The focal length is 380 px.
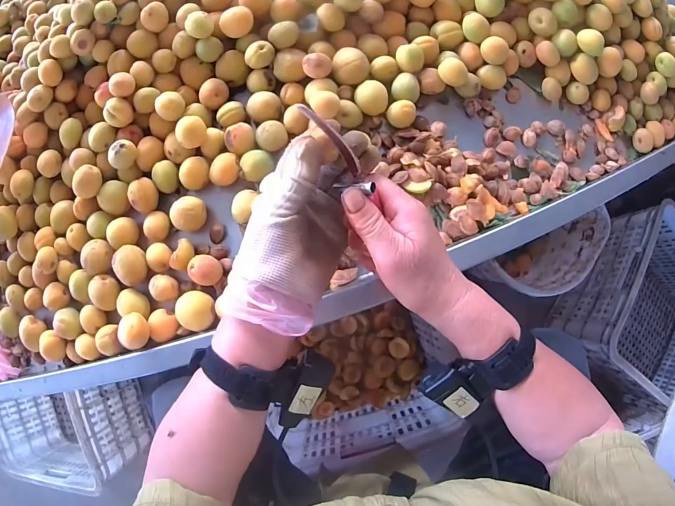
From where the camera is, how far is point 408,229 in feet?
0.880

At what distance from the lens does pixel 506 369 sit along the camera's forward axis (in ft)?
0.881

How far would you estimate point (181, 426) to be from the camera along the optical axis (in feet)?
0.838

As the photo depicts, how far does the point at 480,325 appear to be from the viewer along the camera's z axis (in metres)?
0.270

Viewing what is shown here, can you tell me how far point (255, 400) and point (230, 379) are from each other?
25 mm

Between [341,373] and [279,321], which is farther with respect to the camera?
[341,373]

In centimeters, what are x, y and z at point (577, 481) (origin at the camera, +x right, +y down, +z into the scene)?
(19.4, 19.2, 21.7)

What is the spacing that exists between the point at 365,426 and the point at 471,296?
19.02 inches

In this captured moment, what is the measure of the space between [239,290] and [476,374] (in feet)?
0.661

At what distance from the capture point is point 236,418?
266 millimetres

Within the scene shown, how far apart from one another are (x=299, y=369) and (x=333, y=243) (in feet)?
0.350

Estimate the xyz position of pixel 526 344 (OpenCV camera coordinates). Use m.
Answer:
(0.154, 0.078, 0.275)

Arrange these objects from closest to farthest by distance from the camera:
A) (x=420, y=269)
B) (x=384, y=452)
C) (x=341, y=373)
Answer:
(x=420, y=269)
(x=384, y=452)
(x=341, y=373)

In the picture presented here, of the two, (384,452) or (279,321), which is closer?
(279,321)

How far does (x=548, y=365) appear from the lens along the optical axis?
27.1cm

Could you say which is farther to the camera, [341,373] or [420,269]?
[341,373]

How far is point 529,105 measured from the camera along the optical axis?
45.3 centimetres

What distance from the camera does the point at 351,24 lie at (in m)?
0.417

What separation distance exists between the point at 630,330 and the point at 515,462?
0.809m

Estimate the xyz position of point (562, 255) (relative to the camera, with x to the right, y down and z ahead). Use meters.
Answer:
(0.460, 0.016, 0.670)

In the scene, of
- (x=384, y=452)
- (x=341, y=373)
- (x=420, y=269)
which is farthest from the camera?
(x=341, y=373)

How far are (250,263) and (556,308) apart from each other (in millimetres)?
821

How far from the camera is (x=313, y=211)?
29.3 centimetres
